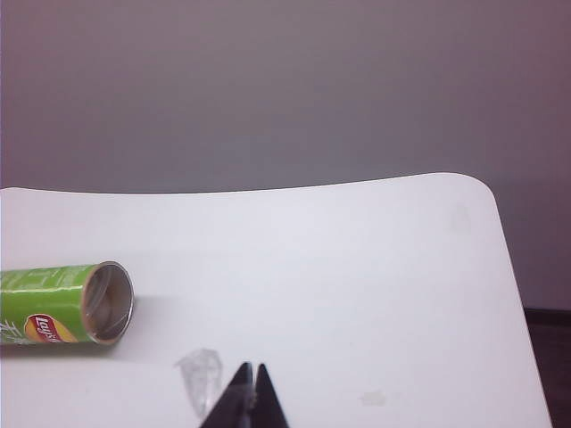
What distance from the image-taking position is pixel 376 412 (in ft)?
0.90

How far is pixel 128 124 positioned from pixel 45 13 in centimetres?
24.6

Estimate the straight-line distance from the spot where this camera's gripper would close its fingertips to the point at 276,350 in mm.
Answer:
238

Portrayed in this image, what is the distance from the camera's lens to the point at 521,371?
0.28 m

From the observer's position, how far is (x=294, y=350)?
0.32m

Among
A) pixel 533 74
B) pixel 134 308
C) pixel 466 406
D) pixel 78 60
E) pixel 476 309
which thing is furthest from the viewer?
pixel 78 60

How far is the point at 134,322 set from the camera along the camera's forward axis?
0.37 m

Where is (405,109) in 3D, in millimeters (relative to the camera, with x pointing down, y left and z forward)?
(-187, -207, 735)

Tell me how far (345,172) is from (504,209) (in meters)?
0.33

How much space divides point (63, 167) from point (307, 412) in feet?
3.25

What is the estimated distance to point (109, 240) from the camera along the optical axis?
47.9 cm

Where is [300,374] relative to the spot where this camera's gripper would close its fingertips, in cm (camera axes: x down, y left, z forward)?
(8.4, -1.6, 20.7)

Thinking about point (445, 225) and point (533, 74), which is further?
point (533, 74)

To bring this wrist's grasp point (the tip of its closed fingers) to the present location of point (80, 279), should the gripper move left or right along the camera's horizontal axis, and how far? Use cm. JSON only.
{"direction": "left", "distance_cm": 16.0}

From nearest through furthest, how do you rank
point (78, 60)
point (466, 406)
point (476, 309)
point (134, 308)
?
point (466, 406), point (476, 309), point (134, 308), point (78, 60)

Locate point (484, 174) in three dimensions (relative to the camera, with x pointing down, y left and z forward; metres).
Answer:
(-0.074, -0.375, 0.787)

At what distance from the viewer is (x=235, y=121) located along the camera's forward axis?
82.6 centimetres

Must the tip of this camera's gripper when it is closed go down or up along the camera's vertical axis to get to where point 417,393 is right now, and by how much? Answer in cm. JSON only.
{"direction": "down", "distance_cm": 8.6}

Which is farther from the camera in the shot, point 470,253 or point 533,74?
point 533,74

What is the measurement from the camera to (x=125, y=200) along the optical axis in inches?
21.35

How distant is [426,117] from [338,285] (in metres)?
0.49

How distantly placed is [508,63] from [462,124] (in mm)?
119

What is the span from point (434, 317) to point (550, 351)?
0.93 m

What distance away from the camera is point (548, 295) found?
3.151 feet

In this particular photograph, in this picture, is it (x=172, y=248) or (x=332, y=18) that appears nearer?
(x=172, y=248)

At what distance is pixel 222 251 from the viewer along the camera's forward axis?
42.7 cm

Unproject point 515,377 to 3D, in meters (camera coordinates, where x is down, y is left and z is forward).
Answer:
(0.111, -0.151, 0.273)
